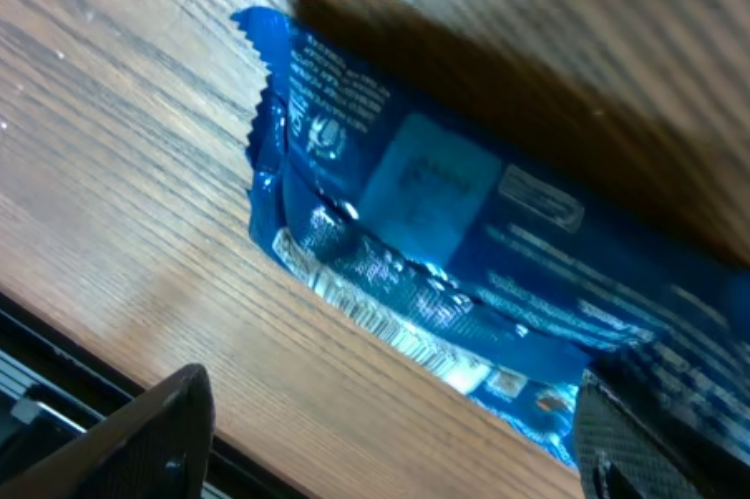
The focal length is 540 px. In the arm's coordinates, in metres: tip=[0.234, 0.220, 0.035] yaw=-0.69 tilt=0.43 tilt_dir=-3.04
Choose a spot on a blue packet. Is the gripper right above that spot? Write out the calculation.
Blue packet: at (495, 267)
Going straight down, the gripper lands at: (414, 324)
Gap right in the image ≈ 0.013 m
Gap up in the image ≈ 0.016 m
Image right, in the arm's axes = (cos(yaw), sin(yaw)) = (cos(-0.69), sin(-0.69)) = (0.771, -0.637)
Image up, in the arm's axes = (-sin(yaw), cos(yaw)) = (0.637, 0.771)
Move = gap right * image right + gap up * image up = 0.013 * (0.771, -0.637) + 0.016 * (0.637, 0.771) = (0.020, 0.004) m
New position = tip + move = (0.234, 0.220) + (0.020, 0.004) = (0.254, 0.224) m
Length of the move = sqrt(0.020^2 + 0.004^2) = 0.02040 m
Lined up (within 0.02 m)? 0.02040 >= 0.02, so no
